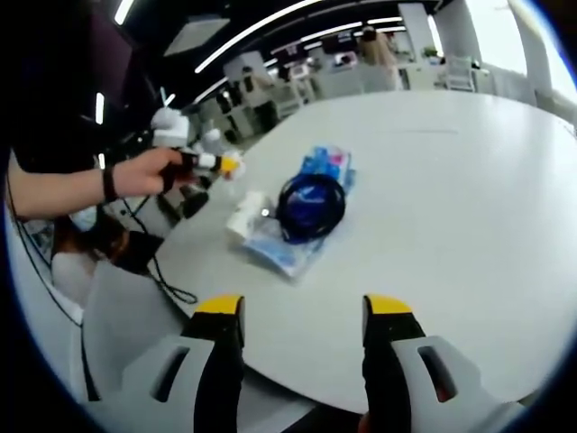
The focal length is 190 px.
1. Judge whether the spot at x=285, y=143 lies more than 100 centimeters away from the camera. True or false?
false
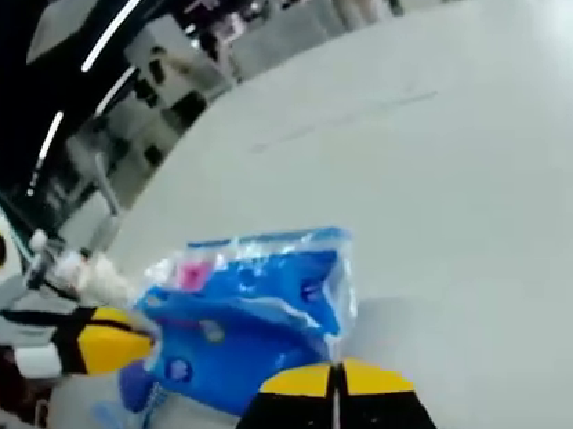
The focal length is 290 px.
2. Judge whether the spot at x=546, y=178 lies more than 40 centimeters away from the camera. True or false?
false
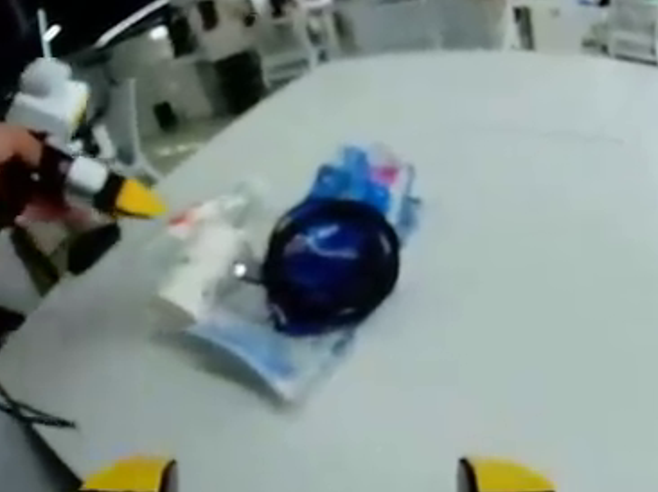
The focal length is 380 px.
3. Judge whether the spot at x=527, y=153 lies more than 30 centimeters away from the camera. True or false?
true
